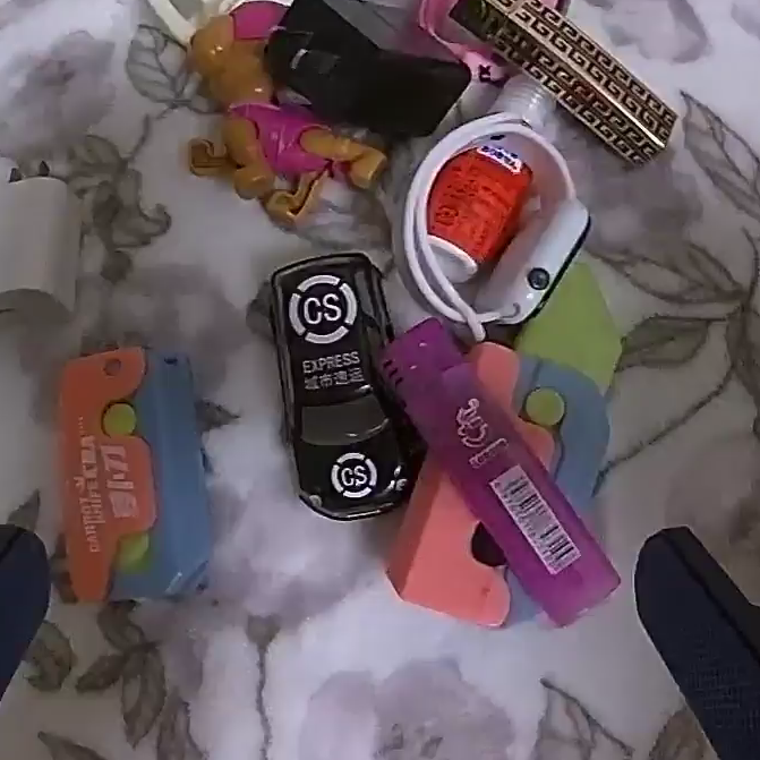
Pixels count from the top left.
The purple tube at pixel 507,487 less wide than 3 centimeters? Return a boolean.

true

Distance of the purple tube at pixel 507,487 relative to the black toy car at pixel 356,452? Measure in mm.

41

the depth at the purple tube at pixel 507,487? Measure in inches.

6.0

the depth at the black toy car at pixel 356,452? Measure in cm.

17.5

